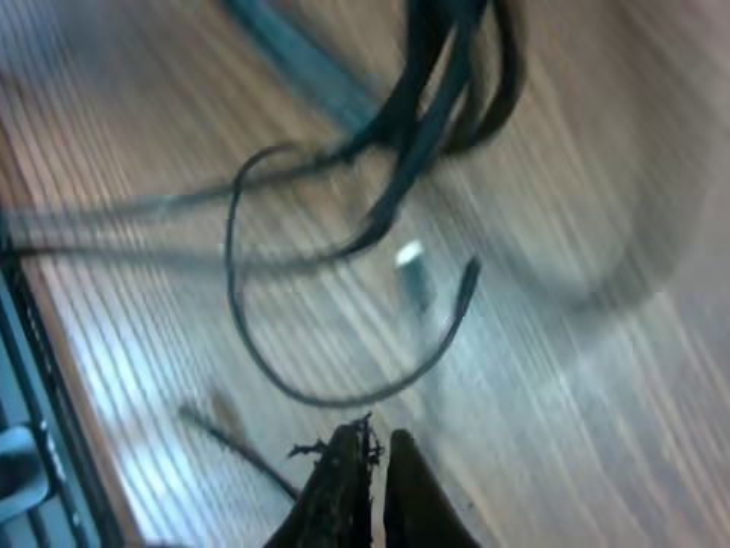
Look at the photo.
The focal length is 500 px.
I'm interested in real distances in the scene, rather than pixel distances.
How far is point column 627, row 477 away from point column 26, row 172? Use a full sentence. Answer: Point column 627, row 477 and point column 26, row 172 are 430 mm apart.
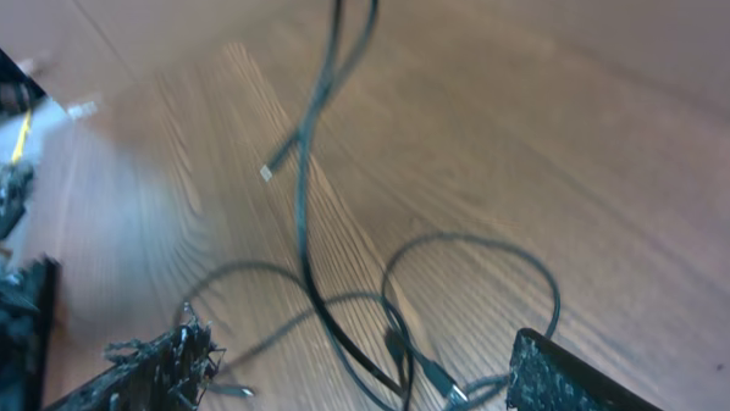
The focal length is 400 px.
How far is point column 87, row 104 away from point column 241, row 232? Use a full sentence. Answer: Point column 87, row 104 and point column 241, row 232 are 597 mm apart.
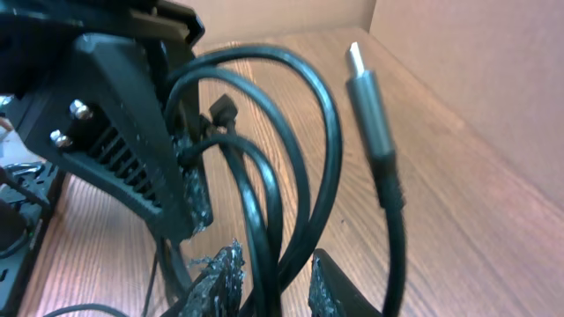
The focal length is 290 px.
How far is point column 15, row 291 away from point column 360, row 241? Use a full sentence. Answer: Point column 15, row 291 and point column 360, row 241 are 430 mm apart.
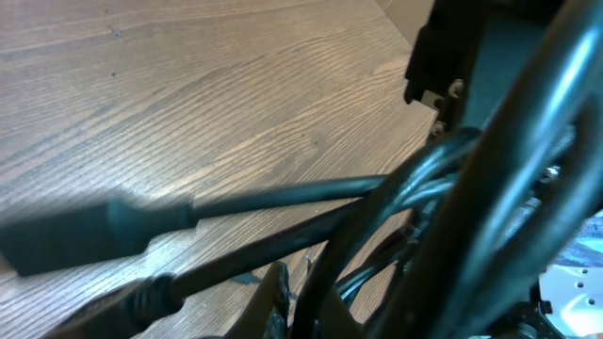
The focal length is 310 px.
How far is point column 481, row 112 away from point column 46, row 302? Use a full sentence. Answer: Point column 481, row 112 and point column 46, row 302 are 350 mm apart.
